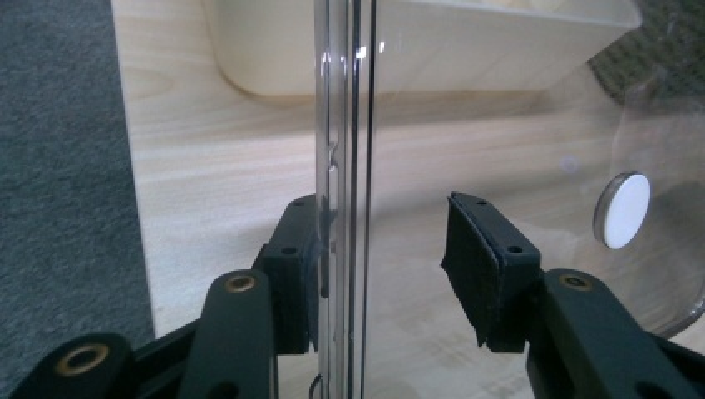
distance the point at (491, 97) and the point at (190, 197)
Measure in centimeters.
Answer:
22.4 cm
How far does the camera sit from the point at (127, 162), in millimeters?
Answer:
787 mm
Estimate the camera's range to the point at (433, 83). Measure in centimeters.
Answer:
23.5 cm
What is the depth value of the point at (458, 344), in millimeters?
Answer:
182 mm
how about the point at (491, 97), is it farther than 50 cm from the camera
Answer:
Nope
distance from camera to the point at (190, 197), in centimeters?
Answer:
16.5 cm
